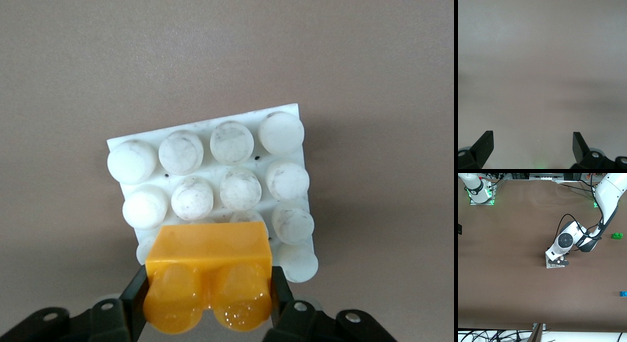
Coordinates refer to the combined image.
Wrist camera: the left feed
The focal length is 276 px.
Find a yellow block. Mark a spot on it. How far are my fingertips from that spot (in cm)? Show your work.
Where the fingertips would meet: pixel (211, 278), depth ≈ 16.4 cm
Yellow block: pixel (208, 274), depth ≈ 13.3 cm
Forward = object depth − fingertip depth = 13.3 − 16.4 = -3.1 cm
Right of the fingertips ≈ 0.0 cm
Down from the fingertips ≈ -1.4 cm
Distance = √(forward² + right² + down²) = √((-3.1)² + 0.0² + (-1.4)²) = 3.4 cm
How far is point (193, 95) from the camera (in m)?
0.182
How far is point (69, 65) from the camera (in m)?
0.172
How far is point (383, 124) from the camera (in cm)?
19.5
